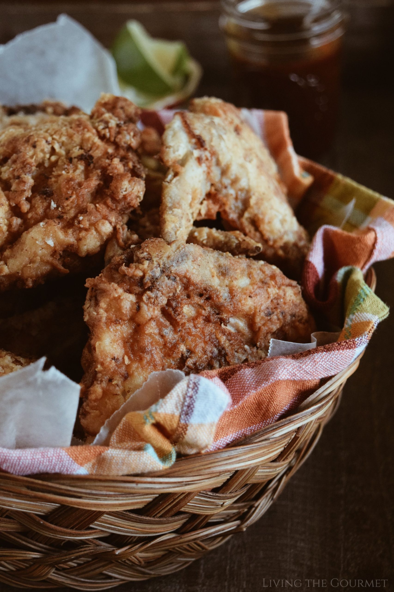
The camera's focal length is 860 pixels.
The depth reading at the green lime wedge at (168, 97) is 50 centimetres.
